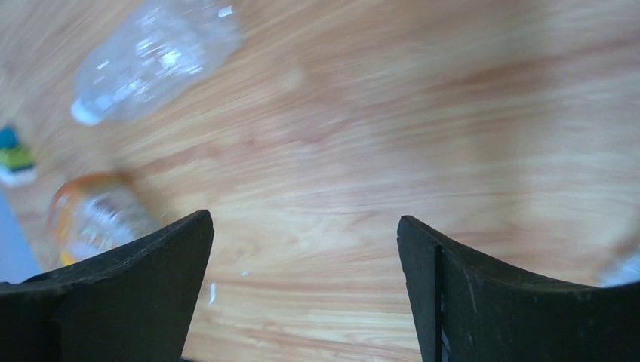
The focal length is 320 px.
Q: whether pixel x=284, y=13 is farther from the viewer than pixel x=523, y=179
Format: JSON
A: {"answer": true}
Q: Nearer to camera: pixel x=207, y=281, or pixel x=209, y=87? Format: JSON
A: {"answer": "pixel x=209, y=87"}
Q: camera to pixel x=224, y=19 distance pls
(Unit: centimetres) Format: JSON
A: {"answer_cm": 22.3}
Q: Please determine how far apart pixel x=224, y=19 and pixel x=360, y=336 are. (Unit: centimetres) Format: JSON
A: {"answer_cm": 26.9}
Q: Pixel x=360, y=336 or pixel x=263, y=339, farther from camera? Format: JSON
A: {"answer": "pixel x=263, y=339"}
